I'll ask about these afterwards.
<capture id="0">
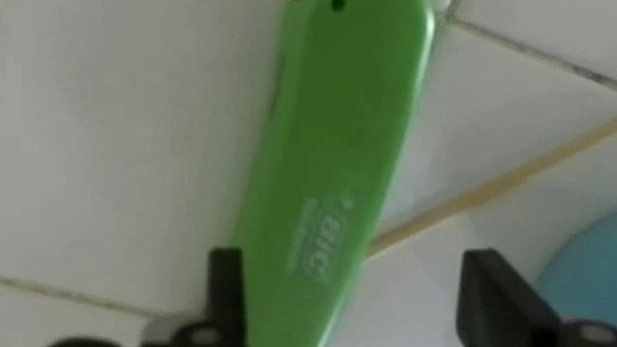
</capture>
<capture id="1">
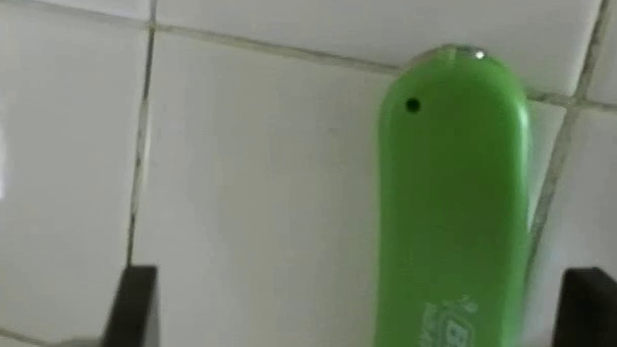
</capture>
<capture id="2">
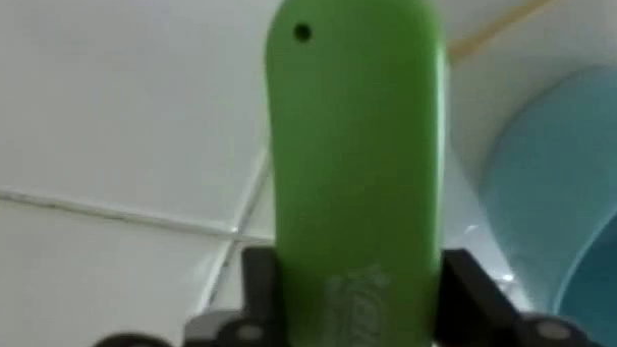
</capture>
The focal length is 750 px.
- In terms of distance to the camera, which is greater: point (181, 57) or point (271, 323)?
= point (181, 57)
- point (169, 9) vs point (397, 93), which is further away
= point (169, 9)
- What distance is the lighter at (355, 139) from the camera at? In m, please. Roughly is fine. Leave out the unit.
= 0.14
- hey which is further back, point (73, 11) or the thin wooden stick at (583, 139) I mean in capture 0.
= thin wooden stick at (583, 139)
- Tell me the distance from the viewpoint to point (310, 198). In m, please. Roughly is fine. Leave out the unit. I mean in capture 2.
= 0.15
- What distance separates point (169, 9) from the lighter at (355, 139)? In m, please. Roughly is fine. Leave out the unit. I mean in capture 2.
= 0.08
